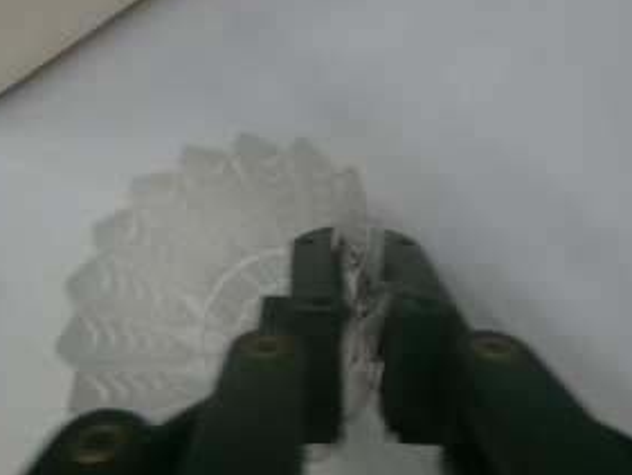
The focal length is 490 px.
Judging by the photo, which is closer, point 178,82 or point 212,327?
point 212,327

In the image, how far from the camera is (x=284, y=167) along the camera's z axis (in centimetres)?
17.5

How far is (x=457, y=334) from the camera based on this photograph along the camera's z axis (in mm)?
77

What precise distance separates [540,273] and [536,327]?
0.02m

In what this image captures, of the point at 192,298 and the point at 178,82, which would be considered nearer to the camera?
the point at 192,298

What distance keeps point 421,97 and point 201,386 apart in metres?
0.13

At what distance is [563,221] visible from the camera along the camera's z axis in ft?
0.55

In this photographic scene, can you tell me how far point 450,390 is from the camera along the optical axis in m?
0.07

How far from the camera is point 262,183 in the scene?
0.568ft

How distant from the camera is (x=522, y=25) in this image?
196mm

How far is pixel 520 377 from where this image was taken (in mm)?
66

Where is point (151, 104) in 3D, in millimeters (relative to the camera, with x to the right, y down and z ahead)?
(-63, -51, 187)

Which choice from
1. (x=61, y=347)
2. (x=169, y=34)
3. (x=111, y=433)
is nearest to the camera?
(x=111, y=433)

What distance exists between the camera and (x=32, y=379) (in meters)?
0.15

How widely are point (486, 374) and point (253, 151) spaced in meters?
0.13

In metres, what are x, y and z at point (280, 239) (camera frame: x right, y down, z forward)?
(-0.012, 0.001, 0.166)

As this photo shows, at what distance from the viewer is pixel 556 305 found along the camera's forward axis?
158mm

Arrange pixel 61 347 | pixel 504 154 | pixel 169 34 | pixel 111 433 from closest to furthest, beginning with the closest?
pixel 111 433, pixel 61 347, pixel 504 154, pixel 169 34

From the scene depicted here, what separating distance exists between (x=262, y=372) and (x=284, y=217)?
0.347 ft

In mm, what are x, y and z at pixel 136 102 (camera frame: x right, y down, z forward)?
(-70, -52, 188)

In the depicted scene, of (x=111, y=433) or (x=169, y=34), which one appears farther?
(x=169, y=34)

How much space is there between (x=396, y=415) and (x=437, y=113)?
0.435ft

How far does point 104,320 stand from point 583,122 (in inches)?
7.14
